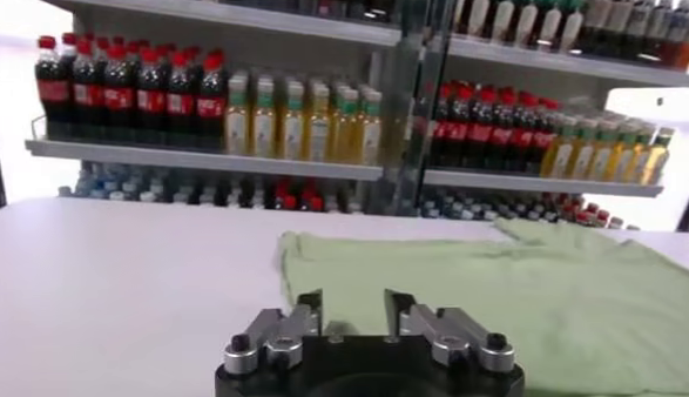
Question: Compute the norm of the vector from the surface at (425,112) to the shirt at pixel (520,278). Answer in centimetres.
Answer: Approximately 62.0 cm.

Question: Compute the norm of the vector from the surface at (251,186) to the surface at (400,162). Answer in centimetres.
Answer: Approximately 50.4 cm.

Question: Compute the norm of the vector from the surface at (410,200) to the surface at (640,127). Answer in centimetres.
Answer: Approximately 83.1 cm.

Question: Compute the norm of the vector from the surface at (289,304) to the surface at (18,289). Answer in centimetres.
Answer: Approximately 22.3 cm.

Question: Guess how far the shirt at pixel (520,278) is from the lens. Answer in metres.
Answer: Roughly 0.440 m.

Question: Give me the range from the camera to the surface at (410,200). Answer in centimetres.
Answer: 106.1 cm.

